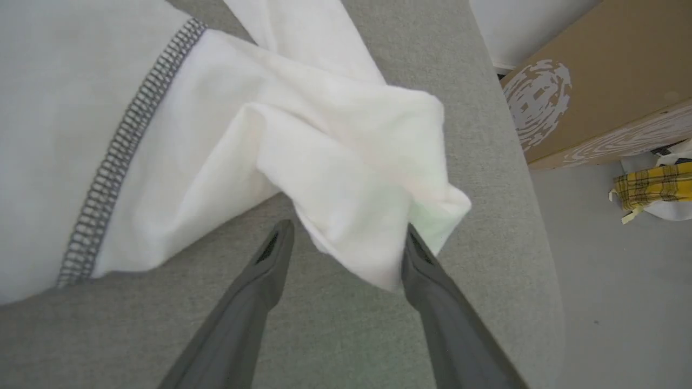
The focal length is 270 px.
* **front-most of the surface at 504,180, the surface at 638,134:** surface at 504,180
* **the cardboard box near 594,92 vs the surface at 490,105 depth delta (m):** 0.28
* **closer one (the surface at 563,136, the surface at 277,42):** surface at 277,42
